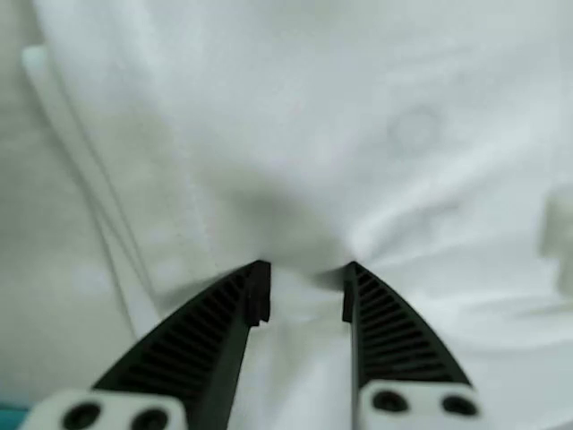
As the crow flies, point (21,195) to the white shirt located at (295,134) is 0.084 m.
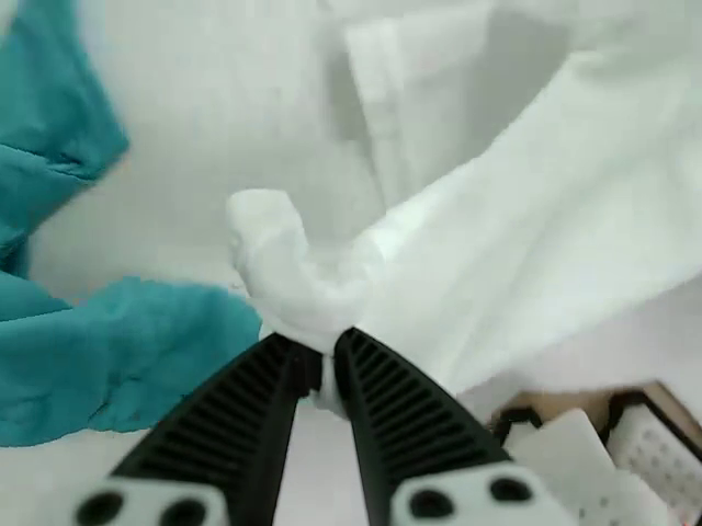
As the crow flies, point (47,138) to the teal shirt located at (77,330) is 0.093 m.
